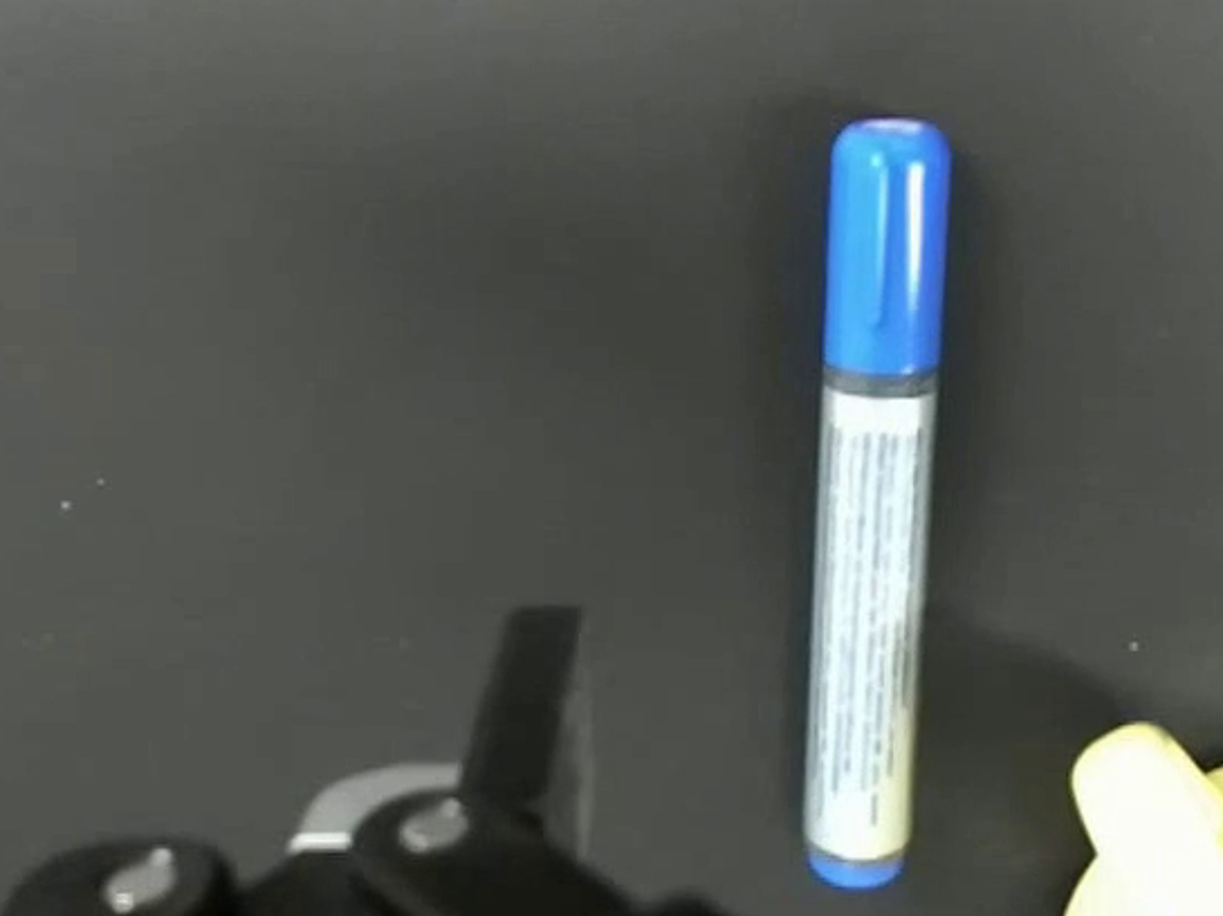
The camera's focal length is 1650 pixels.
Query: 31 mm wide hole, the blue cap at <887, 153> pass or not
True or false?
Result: True
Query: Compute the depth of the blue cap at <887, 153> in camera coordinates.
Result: 243 mm
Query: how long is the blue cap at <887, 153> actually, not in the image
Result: 38 mm
